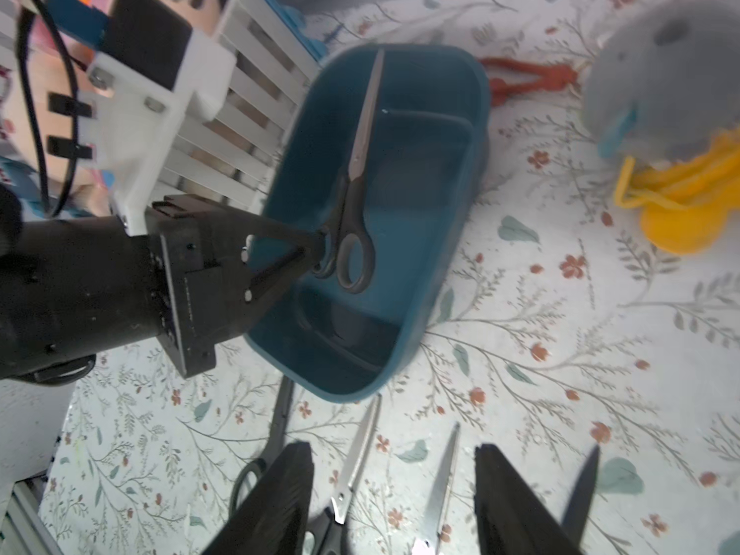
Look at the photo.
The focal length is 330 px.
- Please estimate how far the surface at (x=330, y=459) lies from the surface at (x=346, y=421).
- Looks like 36mm.
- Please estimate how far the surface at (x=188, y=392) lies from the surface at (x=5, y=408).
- Looks like 390mm.
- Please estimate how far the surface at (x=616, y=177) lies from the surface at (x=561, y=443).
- Looks like 173mm.
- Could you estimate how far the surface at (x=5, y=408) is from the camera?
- About 559mm.
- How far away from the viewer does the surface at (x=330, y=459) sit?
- 299mm from the camera.
